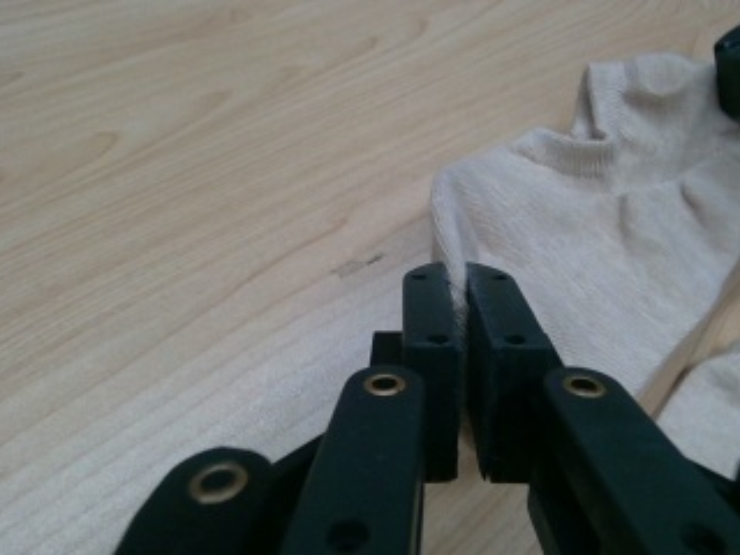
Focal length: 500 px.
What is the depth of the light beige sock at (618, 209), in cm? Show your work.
Actual size: about 8.2 cm
Edges: (513, 143), (725, 276)
Size in pixels = sqrt((725 - 513)^2 + (276 - 143)^2) = 250 px
Depth = focal length * actual size / size in pixels = 500 * 8.2 / 250 = 16.4 cm
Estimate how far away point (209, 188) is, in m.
0.19
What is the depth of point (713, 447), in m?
0.14
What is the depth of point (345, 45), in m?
0.25
